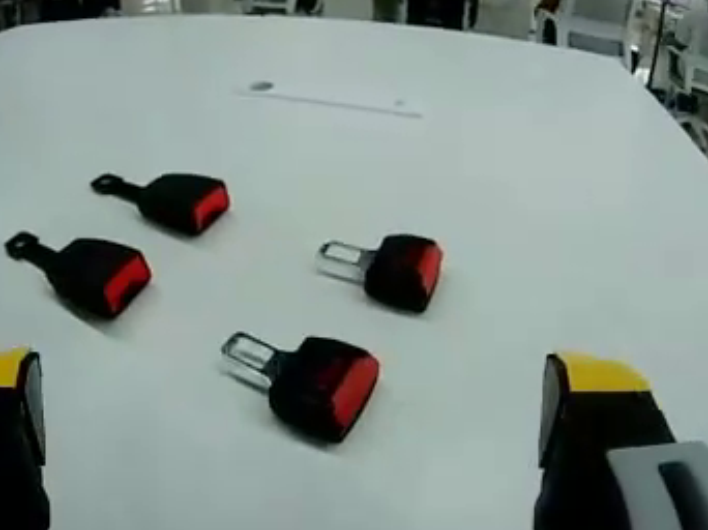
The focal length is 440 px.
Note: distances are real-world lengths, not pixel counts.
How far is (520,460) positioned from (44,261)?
1.264 feet

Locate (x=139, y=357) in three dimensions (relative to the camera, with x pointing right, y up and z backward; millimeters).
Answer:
(-137, -67, -263)

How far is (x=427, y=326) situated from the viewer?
1.004 feet

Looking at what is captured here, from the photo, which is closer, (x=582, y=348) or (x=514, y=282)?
(x=582, y=348)

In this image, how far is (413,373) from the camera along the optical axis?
274 mm

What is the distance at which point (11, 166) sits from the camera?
44.1 cm

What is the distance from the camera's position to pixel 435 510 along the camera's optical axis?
0.204 metres

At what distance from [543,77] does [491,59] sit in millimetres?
156

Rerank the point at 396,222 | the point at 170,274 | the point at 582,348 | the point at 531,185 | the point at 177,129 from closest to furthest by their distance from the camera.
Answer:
the point at 582,348 → the point at 170,274 → the point at 396,222 → the point at 531,185 → the point at 177,129

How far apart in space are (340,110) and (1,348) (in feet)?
1.726

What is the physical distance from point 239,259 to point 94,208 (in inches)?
7.14

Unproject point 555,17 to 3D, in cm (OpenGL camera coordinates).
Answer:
(126.5, 134.3, -209.0)

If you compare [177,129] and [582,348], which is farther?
[177,129]

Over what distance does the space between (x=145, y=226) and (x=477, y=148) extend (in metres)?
0.399

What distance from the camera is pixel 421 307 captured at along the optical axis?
12.30 inches

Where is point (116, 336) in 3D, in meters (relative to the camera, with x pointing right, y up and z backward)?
(-0.161, -0.057, -0.273)

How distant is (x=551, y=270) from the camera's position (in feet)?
1.157

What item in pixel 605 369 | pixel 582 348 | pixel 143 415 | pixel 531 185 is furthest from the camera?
pixel 531 185

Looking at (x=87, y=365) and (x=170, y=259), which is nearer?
(x=87, y=365)

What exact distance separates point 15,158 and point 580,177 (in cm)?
74.6

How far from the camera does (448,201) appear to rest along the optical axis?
1.407 ft

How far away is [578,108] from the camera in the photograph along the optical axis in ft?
2.212

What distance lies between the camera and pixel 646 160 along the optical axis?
1.734 ft
